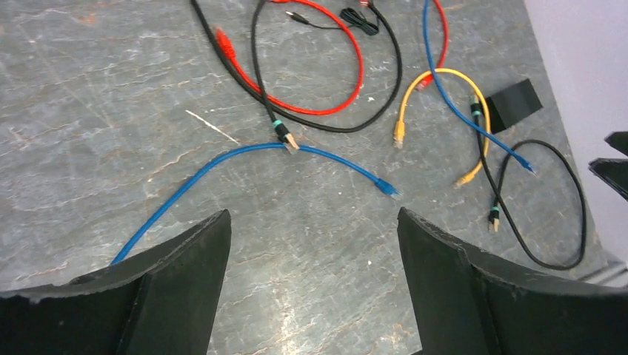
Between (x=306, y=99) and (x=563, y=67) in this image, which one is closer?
(x=306, y=99)

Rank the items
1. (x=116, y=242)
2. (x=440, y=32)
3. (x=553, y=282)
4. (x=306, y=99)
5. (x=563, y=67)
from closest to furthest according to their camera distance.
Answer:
(x=553, y=282)
(x=116, y=242)
(x=306, y=99)
(x=440, y=32)
(x=563, y=67)

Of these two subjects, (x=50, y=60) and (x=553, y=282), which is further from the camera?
(x=50, y=60)

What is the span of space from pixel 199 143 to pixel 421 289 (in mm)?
303

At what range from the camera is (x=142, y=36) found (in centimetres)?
35.3

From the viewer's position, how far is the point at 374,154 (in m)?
0.453

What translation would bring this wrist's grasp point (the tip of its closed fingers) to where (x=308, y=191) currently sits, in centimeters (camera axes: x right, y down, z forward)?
(-1.1, -0.3, 24.9)

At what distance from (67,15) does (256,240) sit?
1.001ft

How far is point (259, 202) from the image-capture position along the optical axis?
36.9cm

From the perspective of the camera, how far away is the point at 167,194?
330 mm

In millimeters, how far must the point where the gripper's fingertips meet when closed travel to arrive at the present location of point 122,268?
83

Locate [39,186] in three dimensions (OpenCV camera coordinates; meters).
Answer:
(-0.252, 0.006, 0.286)

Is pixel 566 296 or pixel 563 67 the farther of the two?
pixel 563 67

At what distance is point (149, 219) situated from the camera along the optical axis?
314 mm

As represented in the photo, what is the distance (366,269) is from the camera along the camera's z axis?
0.408 m

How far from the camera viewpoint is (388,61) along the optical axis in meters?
0.506

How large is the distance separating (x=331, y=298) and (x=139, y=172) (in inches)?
9.95

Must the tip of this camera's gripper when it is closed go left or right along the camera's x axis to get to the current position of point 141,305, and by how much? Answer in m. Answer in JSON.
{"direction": "left", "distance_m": 0.039}

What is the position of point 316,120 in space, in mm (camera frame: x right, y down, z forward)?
(-4, -77, 425)

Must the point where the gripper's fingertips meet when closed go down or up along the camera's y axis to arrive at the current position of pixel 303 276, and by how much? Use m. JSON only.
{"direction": "down", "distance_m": 0.095}

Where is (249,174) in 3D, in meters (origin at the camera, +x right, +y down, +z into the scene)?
(-0.080, -0.006, 0.371)

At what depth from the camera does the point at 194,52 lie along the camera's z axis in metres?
0.374

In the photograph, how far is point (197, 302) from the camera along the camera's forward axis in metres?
0.106

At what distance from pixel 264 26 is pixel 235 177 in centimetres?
21.1

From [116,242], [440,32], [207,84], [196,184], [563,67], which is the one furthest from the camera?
[563,67]

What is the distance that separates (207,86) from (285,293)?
25.4 cm

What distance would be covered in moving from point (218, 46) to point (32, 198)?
0.796 ft
